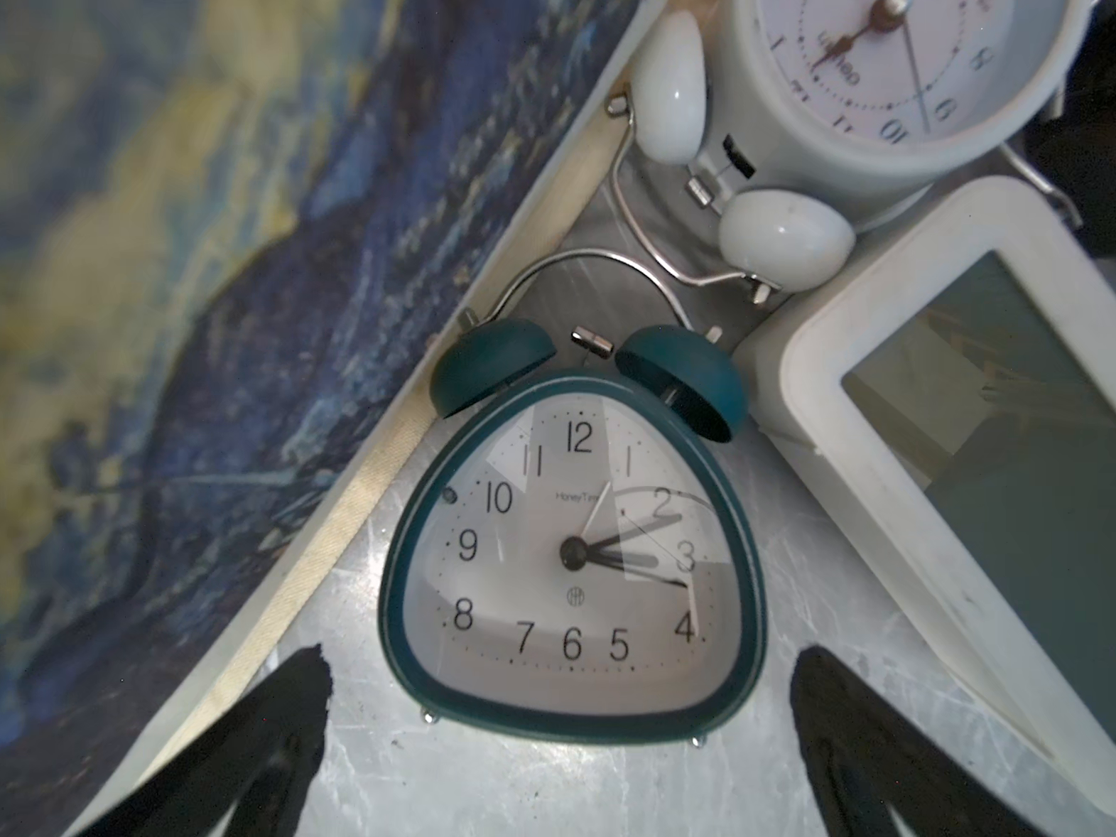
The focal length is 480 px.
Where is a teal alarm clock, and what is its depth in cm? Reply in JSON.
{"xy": [572, 587], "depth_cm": 11.5}
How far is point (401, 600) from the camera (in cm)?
10.8
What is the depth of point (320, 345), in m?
0.063
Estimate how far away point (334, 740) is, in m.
0.165
